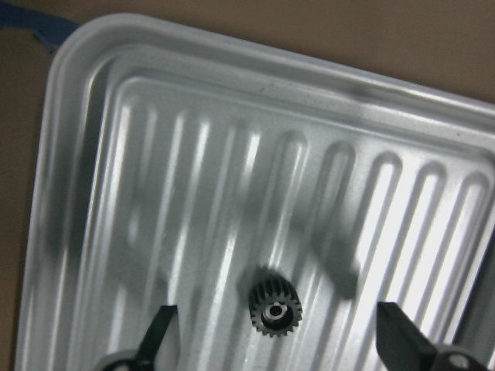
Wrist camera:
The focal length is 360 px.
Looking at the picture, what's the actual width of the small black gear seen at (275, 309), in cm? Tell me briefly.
Close to 2.1 centimetres.
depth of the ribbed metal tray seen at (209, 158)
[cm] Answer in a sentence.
I'd estimate 14.4 centimetres.
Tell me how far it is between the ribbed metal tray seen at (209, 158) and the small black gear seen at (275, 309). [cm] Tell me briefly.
Approximately 6.9 centimetres.
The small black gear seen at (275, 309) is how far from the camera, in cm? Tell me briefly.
About 15.1 centimetres from the camera.
